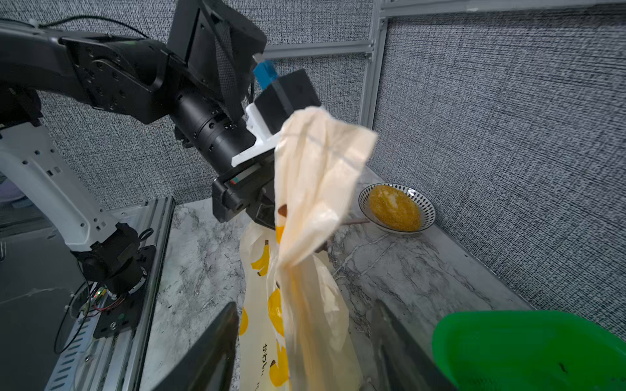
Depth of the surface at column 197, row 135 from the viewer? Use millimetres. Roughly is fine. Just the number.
212
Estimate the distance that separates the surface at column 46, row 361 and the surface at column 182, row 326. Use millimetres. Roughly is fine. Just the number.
220
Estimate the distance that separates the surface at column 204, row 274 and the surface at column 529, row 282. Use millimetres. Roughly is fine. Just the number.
694
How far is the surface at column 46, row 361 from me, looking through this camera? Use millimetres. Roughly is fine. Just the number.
380
